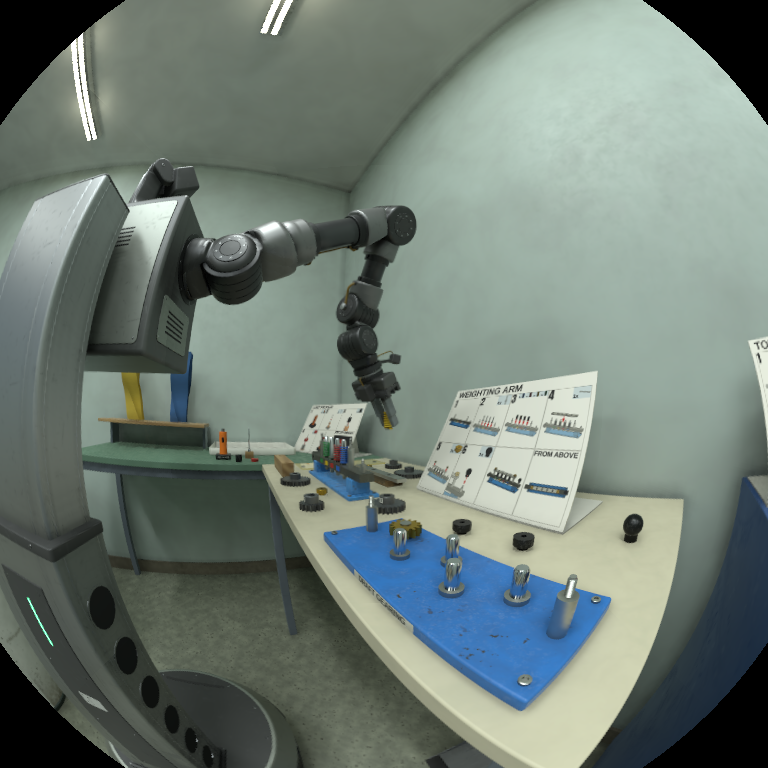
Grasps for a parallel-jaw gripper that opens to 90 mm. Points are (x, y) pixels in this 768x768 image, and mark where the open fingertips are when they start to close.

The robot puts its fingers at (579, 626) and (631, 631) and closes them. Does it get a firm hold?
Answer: No

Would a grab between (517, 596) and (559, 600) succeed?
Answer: No

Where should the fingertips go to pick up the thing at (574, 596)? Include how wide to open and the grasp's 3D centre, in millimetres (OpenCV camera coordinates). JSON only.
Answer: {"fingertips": [[540, 605], [588, 611]], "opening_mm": 40, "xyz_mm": [132, 165, 126]}

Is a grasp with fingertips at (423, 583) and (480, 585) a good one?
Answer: Yes

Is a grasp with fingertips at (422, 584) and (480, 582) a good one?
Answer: Yes

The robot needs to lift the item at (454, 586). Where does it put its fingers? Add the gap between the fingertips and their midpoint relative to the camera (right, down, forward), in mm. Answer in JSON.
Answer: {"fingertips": [[433, 585], [470, 586]], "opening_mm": 37, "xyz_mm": [66, 195, 215]}

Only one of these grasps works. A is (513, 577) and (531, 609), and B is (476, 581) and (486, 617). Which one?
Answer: A

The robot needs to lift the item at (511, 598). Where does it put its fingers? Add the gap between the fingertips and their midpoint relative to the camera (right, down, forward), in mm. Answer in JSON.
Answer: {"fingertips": [[498, 592], [537, 594]], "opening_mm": 38, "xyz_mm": [122, 191, 183]}

